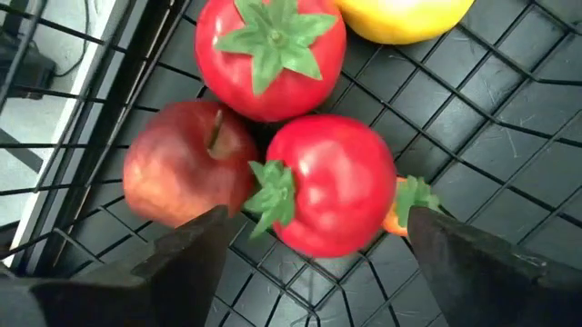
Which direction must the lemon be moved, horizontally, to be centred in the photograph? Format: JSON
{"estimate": "left"}

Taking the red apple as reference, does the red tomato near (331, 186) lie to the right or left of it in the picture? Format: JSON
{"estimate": "right"}

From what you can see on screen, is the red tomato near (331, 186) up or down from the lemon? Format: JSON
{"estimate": "down"}

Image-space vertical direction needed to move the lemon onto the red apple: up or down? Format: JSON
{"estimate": "down"}

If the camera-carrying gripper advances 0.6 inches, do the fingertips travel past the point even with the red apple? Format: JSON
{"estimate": false}

